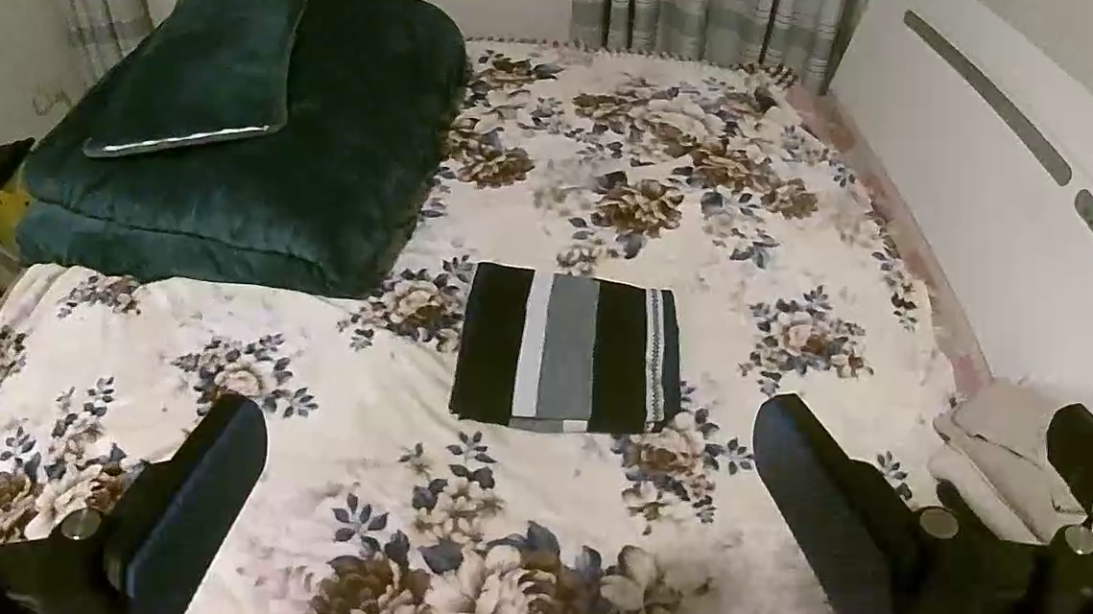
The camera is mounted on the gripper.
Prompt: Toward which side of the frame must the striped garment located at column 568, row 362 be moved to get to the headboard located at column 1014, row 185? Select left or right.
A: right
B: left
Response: A: right

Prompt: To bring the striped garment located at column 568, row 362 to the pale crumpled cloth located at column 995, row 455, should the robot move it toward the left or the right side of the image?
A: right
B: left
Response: A: right

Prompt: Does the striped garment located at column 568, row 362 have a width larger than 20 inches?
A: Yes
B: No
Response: B: No

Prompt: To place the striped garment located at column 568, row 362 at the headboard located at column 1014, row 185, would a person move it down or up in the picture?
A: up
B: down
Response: A: up

